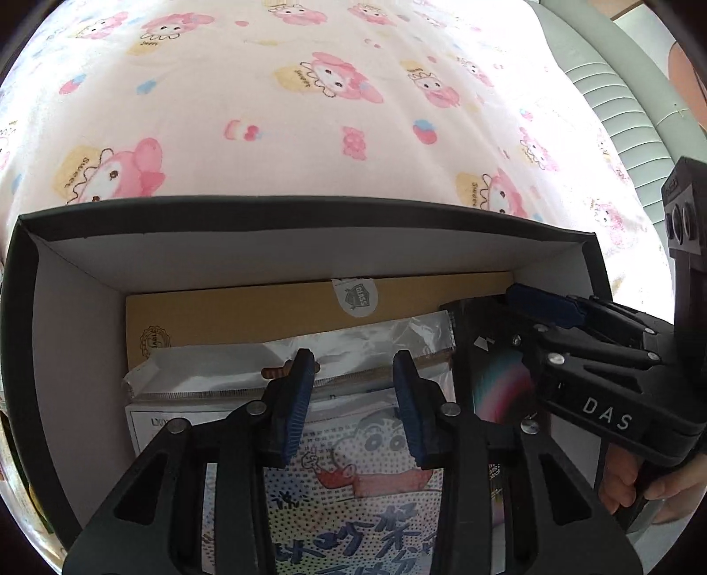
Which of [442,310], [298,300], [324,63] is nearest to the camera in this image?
[298,300]

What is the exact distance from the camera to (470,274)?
7.37 inches

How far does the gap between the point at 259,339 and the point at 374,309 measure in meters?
0.065

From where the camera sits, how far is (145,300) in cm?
10.7

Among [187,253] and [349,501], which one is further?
[349,501]

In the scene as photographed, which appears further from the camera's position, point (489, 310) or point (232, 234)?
point (489, 310)

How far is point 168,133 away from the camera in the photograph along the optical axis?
13.1 cm

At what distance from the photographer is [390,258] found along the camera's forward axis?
12.2 cm

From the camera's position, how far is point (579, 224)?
0.283 metres

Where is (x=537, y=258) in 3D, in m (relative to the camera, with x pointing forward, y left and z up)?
(0.171, -0.141, 0.023)

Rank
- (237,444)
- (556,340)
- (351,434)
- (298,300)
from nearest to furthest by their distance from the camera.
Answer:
(237,444) → (556,340) → (351,434) → (298,300)

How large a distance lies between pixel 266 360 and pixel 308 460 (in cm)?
5.0

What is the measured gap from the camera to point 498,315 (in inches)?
4.72

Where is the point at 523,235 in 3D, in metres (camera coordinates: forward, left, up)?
(0.106, -0.080, 0.025)

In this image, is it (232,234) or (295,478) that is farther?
(295,478)

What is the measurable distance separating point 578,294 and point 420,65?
0.339m

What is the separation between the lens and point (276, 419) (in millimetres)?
75

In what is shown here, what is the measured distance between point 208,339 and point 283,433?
0.069 metres

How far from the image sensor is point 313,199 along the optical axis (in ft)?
0.201

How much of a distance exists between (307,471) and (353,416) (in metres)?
0.034

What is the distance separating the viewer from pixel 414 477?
0.378 ft

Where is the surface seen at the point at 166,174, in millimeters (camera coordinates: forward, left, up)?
(129, 115, 71)

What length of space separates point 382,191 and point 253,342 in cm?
13.3
